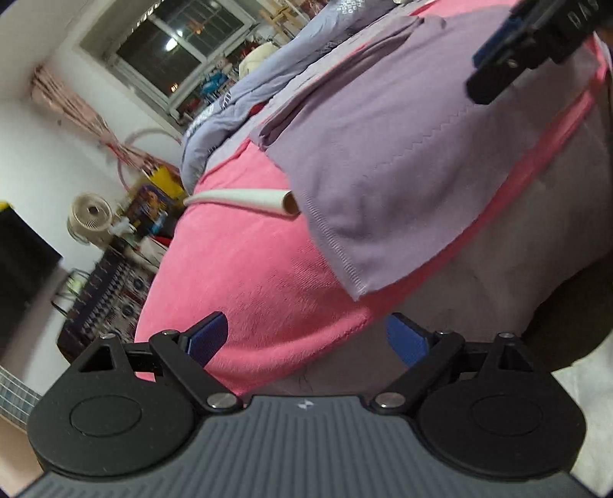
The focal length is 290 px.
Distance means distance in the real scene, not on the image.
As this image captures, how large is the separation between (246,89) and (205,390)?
4.218ft

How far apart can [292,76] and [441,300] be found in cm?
119.5

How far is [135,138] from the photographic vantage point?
2195 mm

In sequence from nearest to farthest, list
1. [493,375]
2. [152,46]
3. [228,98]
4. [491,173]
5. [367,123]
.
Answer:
[493,375] < [491,173] < [367,123] < [228,98] < [152,46]

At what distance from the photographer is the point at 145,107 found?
211.4 cm

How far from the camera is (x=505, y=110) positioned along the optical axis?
0.156 m

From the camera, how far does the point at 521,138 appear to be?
157mm

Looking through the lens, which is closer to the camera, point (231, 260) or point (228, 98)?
point (231, 260)

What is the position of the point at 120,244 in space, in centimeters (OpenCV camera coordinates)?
(-105.0, -2.8, 135.9)

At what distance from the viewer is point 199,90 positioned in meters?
2.729

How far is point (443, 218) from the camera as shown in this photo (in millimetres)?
168

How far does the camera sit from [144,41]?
7.414ft

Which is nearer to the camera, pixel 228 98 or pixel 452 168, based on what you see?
pixel 452 168

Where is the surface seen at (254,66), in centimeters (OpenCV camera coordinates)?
(-36.8, -124.8, 165.6)

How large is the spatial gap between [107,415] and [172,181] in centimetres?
256.7

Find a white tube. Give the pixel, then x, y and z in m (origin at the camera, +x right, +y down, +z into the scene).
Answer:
(245,197), at (-0.063, -0.052, 0.280)

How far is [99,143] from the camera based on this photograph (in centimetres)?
204.1

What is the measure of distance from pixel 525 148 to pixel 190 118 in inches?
126.89
